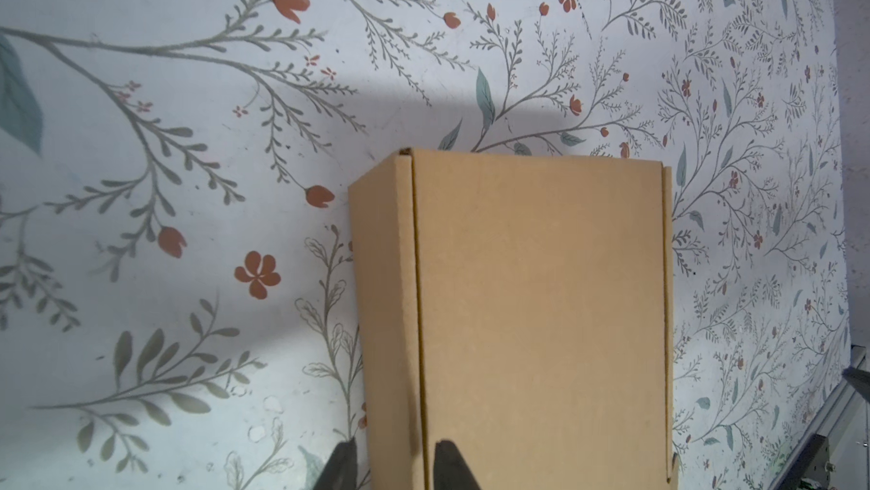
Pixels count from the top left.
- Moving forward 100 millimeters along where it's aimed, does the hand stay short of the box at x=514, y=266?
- No.
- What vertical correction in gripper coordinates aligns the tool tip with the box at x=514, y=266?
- Up by 37 millimeters.
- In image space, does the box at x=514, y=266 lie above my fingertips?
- Yes.
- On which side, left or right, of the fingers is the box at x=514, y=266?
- Right.
